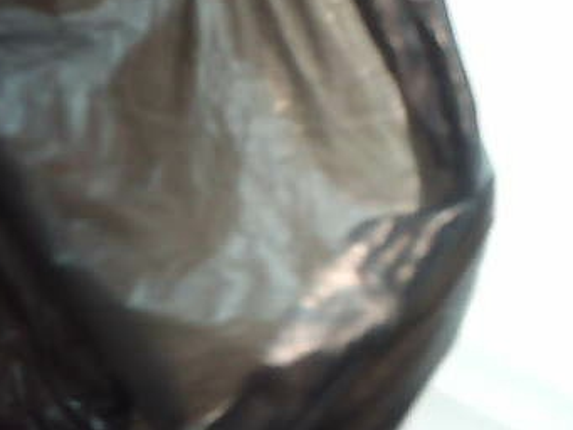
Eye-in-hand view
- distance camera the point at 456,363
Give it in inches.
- about 12.9 in
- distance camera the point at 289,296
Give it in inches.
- about 3.3 in
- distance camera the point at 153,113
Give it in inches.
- about 3.4 in
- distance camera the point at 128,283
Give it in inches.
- about 3.3 in
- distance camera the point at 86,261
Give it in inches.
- about 3.3 in
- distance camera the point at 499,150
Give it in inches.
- about 15.8 in
